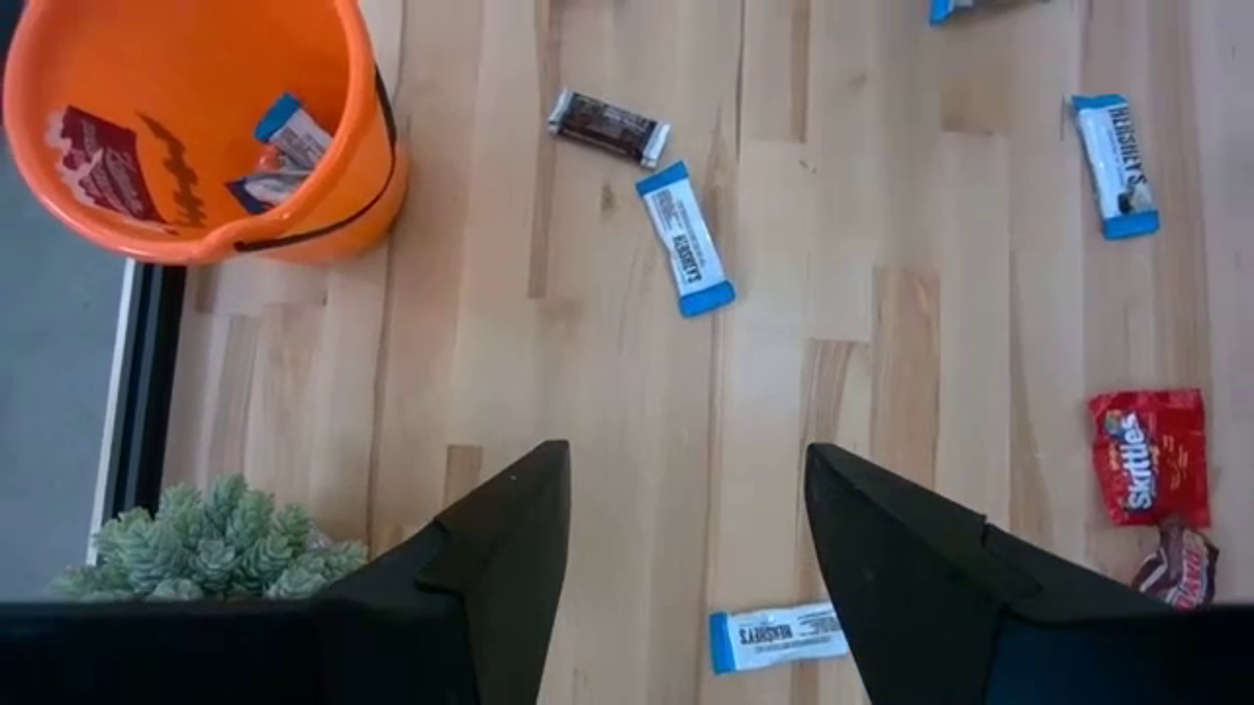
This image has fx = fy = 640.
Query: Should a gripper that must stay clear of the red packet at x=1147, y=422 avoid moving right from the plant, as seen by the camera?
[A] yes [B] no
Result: [A] yes
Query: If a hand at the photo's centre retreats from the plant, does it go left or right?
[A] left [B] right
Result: [B] right
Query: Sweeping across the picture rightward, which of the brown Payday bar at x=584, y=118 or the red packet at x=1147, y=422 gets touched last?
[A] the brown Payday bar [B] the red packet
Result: [B] the red packet
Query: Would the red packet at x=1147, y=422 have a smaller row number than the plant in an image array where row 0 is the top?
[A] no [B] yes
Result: [B] yes
